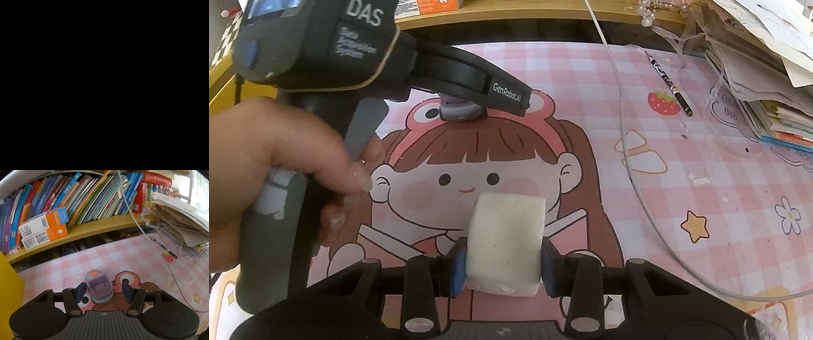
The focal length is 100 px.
Tell me how far into the scene the surface at (168, 215) sits, measured from the camera.
(A) 0.477 metres
(B) 0.277 metres
(B)
For this photo, is the pink checked mat @ (91, 259) or the wooden bookshelf @ (98, 227) closer to the camera?
(A) the pink checked mat
(B) the wooden bookshelf
(A)
Is it the black patterned pencil @ (163, 247) or the surface at (100, 242) that's closer to the camera?
(A) the surface at (100, 242)
(B) the black patterned pencil @ (163, 247)
(B)
What's farther from the viewpoint: the surface at (90, 183) or the surface at (40, 198)?
(A) the surface at (90, 183)
(B) the surface at (40, 198)
(A)
Measure the pink checked mat @ (91, 259) to the surface at (100, 242), straight line.
(A) 0.316 metres
(B) 0.186 metres
(C) 0.905 metres
(D) 0.534 metres
(B)
What is the depth value of the surface at (78, 215)?
(A) 0.112 metres
(B) 0.178 metres
(C) 0.450 metres
(D) 0.283 metres
(D)
Compute the depth of the surface at (147, 198) in camera coordinates.
(A) 0.189 metres
(B) 0.330 metres
(B)
